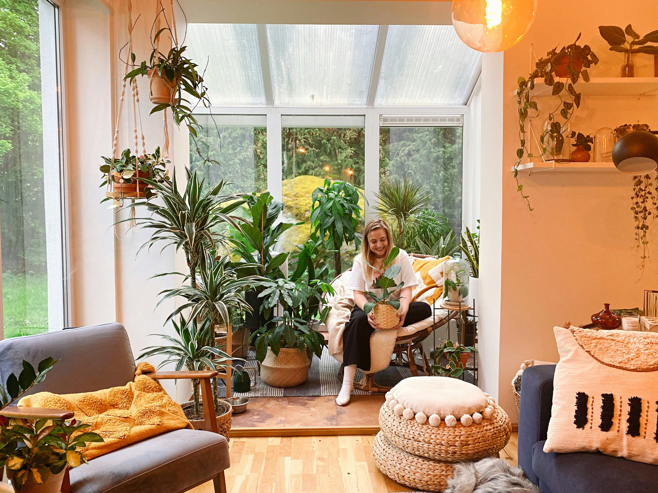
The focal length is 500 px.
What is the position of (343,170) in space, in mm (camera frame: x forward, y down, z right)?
(5309, -801, 152)

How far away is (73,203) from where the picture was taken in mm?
2932

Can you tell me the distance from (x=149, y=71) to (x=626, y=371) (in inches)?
98.2

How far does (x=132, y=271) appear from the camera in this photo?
3.06 meters

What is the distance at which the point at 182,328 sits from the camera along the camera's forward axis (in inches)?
103

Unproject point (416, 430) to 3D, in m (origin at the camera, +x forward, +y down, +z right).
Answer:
(2.33, 0.85, 0.41)

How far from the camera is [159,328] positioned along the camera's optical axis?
122 inches

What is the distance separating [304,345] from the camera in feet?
11.9

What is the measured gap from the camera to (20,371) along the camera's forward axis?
192 cm

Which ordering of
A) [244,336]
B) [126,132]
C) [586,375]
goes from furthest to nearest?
[244,336] → [126,132] → [586,375]

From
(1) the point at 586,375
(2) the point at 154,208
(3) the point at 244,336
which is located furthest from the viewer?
(3) the point at 244,336

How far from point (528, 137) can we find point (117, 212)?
243 cm

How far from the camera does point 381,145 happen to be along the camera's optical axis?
17.4 feet

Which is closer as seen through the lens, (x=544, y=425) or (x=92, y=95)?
(x=544, y=425)

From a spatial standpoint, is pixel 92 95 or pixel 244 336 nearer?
pixel 92 95

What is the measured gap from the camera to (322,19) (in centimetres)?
331

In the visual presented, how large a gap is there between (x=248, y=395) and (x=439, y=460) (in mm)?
1693

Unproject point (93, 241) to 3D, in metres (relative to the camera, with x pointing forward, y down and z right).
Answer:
(2.96, -0.03, -1.39)

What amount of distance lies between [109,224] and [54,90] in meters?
0.79

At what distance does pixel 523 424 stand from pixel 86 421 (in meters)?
1.78

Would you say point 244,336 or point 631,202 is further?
point 244,336

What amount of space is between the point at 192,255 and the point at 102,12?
1.56 meters

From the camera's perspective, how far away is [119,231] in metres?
3.02
